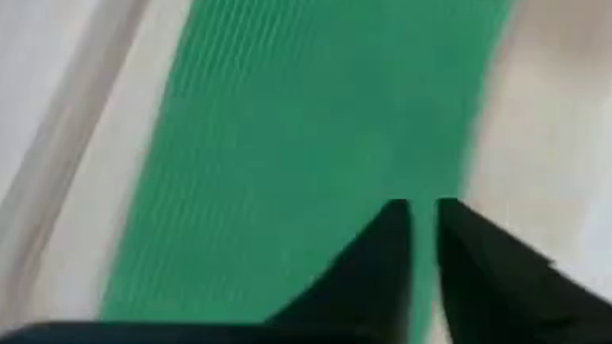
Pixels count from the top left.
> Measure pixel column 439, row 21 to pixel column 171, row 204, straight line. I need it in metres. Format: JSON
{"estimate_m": 0.107}
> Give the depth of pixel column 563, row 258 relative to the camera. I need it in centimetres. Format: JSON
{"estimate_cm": 17.7}
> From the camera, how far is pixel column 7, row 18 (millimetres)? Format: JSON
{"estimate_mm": 159}
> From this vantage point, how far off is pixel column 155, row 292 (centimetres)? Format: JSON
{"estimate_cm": 16.3}
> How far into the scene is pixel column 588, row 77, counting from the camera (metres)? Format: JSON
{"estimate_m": 0.178}
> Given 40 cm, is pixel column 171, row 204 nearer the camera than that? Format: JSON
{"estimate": true}
